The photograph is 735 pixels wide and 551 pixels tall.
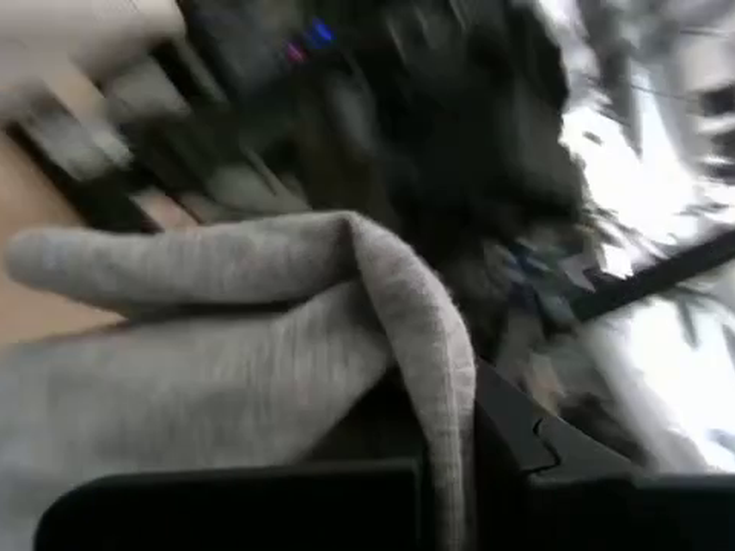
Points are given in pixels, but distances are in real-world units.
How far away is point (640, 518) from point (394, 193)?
19.1 cm

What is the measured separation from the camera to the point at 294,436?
0.092m

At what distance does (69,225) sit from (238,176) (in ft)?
0.545

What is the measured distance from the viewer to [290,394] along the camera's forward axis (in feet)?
0.307

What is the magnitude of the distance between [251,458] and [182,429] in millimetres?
16

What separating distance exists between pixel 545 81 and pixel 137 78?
630 millimetres

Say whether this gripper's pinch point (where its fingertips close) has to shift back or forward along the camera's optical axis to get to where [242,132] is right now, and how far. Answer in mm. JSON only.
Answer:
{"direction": "forward", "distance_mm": 374}

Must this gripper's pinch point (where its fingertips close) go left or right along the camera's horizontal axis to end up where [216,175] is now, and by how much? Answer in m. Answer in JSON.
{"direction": "left", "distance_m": 0.162}

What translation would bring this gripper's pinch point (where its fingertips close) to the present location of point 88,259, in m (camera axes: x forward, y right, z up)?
(0.003, -0.077, 0.024)

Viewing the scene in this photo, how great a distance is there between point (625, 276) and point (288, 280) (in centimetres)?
52.3

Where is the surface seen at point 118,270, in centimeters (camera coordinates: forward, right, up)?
(11.0, -5.4, 0.1)

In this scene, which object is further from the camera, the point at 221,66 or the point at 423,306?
the point at 221,66

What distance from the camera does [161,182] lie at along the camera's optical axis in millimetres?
518

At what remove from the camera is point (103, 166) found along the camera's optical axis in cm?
51.8

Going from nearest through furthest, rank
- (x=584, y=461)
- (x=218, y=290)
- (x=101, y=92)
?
(x=584, y=461), (x=218, y=290), (x=101, y=92)

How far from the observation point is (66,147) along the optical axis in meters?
0.493

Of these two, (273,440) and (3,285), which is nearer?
(273,440)

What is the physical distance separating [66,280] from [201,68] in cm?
72.2

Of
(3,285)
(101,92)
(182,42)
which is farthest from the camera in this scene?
(182,42)

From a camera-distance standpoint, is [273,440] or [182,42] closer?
[273,440]

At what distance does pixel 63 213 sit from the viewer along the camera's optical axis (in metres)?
0.485

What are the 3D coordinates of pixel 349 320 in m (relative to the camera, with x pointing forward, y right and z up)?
(0.098, -0.003, -0.009)

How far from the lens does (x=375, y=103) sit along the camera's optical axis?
25.4 cm

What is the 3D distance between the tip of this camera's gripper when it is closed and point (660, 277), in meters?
0.510

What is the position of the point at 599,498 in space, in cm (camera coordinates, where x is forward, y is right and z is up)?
(4.0, 1.9, -1.9)

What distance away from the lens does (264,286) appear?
0.107 meters

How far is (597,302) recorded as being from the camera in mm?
538
